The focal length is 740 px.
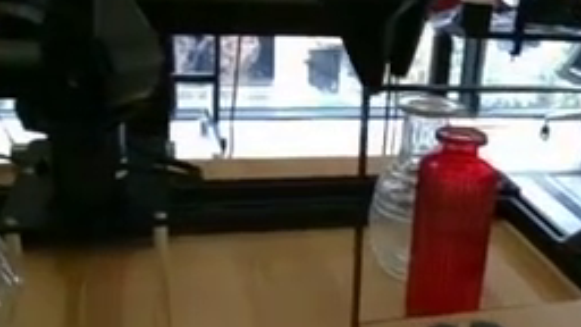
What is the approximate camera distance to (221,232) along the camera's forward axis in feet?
2.081

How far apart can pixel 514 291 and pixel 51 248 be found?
1.177 ft

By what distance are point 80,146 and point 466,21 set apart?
218.4 cm

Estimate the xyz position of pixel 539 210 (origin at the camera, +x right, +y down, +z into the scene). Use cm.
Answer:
(22.7, 4.2, 64.9)

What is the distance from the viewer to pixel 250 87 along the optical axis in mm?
3560

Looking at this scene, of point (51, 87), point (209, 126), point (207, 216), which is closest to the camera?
point (51, 87)

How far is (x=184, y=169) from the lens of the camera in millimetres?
691

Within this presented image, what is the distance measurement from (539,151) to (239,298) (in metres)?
3.451

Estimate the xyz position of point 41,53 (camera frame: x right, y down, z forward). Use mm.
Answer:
(-175, -77, 570)

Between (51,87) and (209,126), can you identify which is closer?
(51,87)

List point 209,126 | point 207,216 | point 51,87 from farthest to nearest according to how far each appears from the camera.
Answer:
point 209,126, point 207,216, point 51,87

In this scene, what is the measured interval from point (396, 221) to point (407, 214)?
1.5 centimetres

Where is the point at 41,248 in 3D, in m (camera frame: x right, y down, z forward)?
(-0.188, 0.068, 0.598)

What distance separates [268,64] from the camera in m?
3.528

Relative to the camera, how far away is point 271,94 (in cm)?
356.9

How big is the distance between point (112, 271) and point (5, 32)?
0.533 meters

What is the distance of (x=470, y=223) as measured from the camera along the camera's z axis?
46.9 cm

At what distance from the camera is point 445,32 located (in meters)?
2.679

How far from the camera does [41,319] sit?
500 mm

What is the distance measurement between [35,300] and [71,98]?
0.481 ft

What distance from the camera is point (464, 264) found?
478 millimetres
